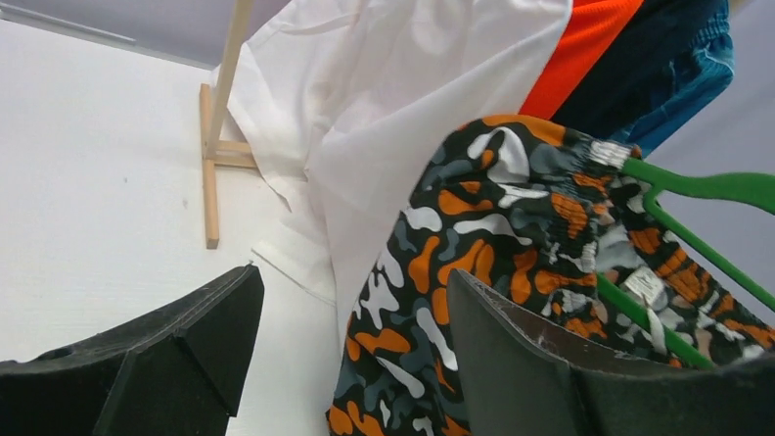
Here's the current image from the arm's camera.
Operator: Given the gripper's current pointing direction, how far ahead of the fingertips is the white fabric at (376, 66)? Answer in a sentence.
Robot: Along the gripper's pointing direction, the white fabric at (376, 66) lies ahead of the fingertips by 352 mm.
Operator: Quick sanity check: is the camouflage fabric at (525, 216) closer than 100 mm to the end effector tips? (Y/N)
Robot: N
Operator: distance left right from fingers to the white fabric at (376, 66)? Answer in a sentence.
Robot: The lateral offset of the white fabric at (376, 66) from the gripper fingertips is 12 mm right.
